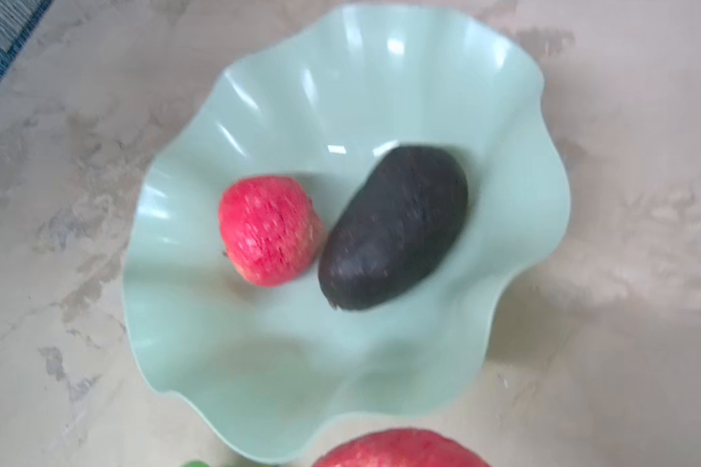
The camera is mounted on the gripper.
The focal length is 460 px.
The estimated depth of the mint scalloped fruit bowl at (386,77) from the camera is 27 centimetres.
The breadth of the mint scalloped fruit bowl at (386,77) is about 22 centimetres.
